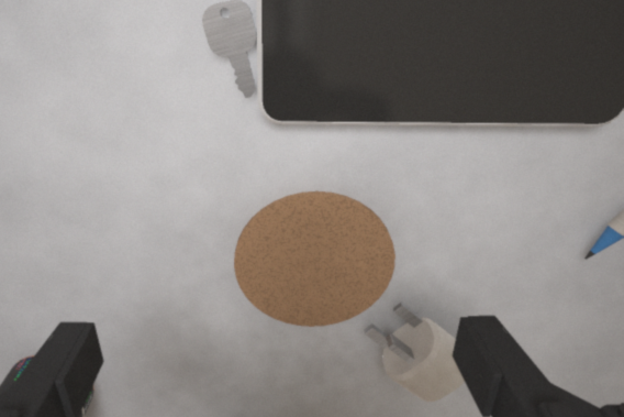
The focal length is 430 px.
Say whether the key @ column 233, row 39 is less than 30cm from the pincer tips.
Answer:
Yes
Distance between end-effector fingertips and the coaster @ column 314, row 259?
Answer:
Around 10.2cm
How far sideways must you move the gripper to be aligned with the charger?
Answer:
7.6cm to the right
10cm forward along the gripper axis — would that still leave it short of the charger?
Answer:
No
